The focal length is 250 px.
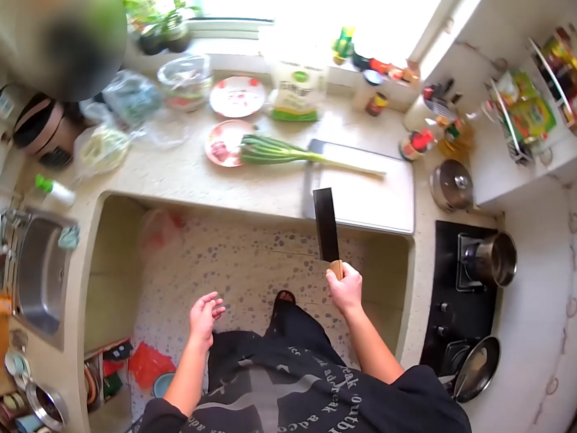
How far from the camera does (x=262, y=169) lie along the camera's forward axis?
829 millimetres

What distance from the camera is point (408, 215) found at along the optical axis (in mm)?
867

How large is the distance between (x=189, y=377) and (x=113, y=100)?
3.171 feet

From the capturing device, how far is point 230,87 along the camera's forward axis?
0.891m

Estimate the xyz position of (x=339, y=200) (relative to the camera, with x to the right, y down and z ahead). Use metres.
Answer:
(0.171, -0.051, 0.843)

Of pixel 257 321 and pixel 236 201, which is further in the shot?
pixel 257 321

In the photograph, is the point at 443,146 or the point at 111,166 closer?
the point at 111,166

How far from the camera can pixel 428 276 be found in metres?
0.828

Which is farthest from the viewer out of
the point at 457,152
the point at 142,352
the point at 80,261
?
the point at 142,352

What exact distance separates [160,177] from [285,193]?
440mm

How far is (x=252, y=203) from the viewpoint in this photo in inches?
31.95

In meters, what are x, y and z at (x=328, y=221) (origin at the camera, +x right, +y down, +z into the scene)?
(0.093, 0.013, 0.579)

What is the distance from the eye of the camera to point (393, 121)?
948 mm

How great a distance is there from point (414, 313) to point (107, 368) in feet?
4.941

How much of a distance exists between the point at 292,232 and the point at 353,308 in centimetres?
109.2

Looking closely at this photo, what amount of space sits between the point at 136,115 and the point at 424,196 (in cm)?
115.9

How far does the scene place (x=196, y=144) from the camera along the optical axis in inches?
32.84

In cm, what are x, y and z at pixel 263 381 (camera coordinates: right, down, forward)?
(-3.3, 28.5, 36.9)

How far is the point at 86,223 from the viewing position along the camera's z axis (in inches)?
28.38

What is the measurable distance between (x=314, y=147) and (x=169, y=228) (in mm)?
966

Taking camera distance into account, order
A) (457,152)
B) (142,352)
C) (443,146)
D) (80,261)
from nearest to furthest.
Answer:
(80,261) → (457,152) → (443,146) → (142,352)

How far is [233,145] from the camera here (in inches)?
33.45
